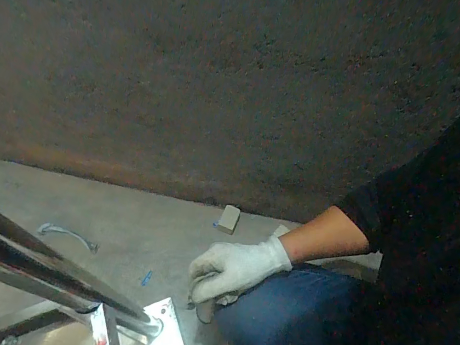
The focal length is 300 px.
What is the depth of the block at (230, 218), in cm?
81.2
